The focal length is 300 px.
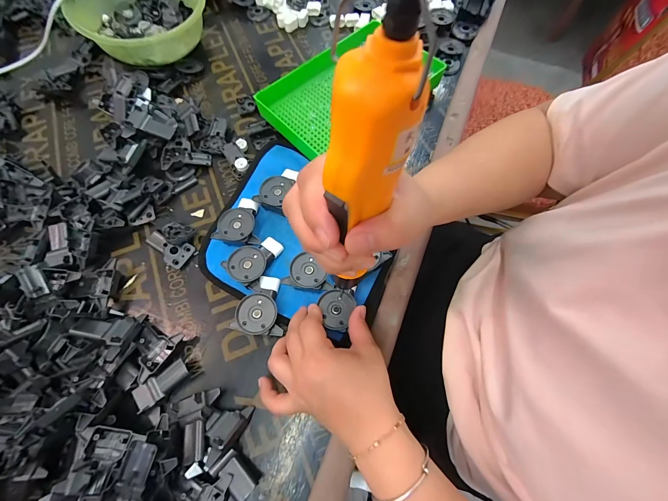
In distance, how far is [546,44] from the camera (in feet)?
4.958

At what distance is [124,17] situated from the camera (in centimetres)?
47.6

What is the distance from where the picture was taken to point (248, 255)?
34.2 cm

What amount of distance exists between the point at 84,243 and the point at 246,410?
28.2cm

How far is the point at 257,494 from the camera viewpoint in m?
0.281

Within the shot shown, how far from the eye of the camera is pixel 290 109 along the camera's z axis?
438 mm

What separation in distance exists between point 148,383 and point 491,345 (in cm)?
33.6

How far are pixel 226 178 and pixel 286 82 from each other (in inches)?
6.52

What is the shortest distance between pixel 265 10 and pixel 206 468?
0.677 metres

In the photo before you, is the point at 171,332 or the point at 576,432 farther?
the point at 171,332

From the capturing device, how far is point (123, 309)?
0.347m

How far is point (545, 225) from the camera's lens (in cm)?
25.7

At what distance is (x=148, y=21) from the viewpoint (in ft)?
1.607

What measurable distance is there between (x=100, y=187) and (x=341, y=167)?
0.403 m

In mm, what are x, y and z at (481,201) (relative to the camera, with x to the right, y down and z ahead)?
(135, -45, 275)

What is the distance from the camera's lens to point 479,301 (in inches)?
11.39

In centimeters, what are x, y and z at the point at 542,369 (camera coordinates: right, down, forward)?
(14.8, 8.5, 21.3)

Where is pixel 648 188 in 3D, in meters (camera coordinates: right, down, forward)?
(0.207, -0.041, 0.198)

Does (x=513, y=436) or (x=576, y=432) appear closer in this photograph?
(x=576, y=432)

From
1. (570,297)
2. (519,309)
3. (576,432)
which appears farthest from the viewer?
(519,309)

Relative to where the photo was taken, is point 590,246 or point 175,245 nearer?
point 590,246

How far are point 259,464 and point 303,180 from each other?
0.936 feet

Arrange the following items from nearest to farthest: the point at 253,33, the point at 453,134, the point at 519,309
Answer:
1. the point at 519,309
2. the point at 453,134
3. the point at 253,33
